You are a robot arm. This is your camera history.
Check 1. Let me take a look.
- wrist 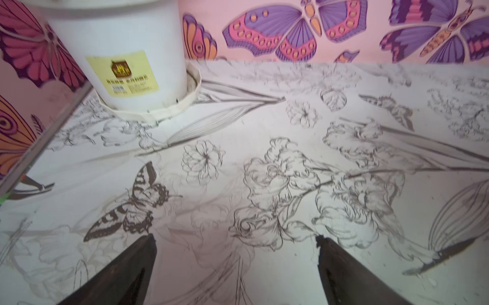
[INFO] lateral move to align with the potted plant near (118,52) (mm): left 124
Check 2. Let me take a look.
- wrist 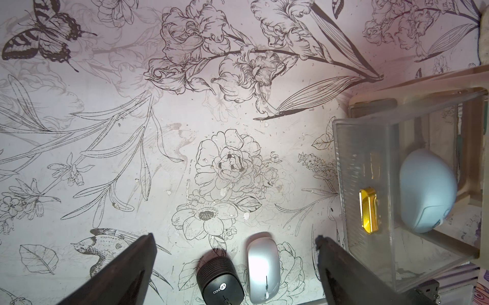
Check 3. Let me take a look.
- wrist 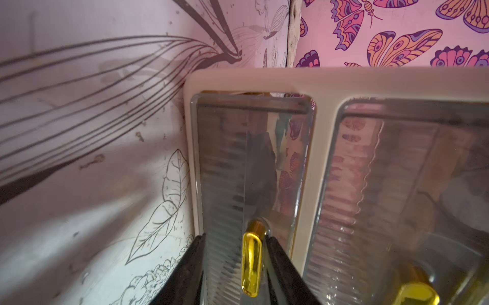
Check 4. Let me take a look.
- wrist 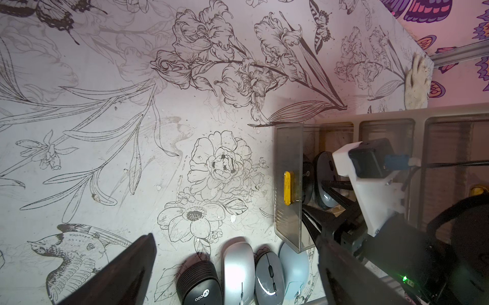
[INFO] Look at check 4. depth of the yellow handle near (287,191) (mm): 277
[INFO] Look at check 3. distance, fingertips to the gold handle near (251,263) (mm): 22
